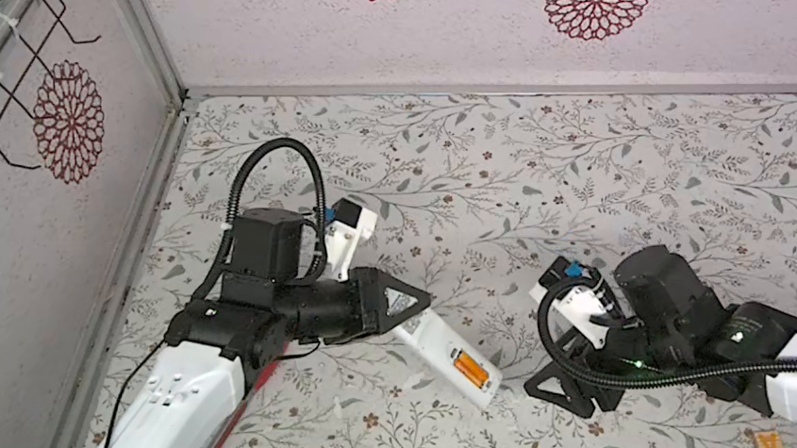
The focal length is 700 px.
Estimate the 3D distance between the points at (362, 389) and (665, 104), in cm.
69.5
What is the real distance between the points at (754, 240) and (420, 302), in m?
0.55
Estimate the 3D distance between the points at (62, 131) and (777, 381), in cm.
92.2
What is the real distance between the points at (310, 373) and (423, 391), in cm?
14.9
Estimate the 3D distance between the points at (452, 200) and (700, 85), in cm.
51.7
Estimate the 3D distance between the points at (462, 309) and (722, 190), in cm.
45.8
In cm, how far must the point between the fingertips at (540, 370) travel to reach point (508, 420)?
13.6
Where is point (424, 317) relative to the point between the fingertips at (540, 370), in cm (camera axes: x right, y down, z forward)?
-12.8, -6.2, -1.3
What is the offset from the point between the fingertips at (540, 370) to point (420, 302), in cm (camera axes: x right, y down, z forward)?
-13.3, -7.7, -0.9
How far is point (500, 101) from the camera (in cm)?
122.8
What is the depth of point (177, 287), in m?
1.00
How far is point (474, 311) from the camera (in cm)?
96.5
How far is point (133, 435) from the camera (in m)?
0.48
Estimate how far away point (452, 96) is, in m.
1.24
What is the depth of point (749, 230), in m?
1.05
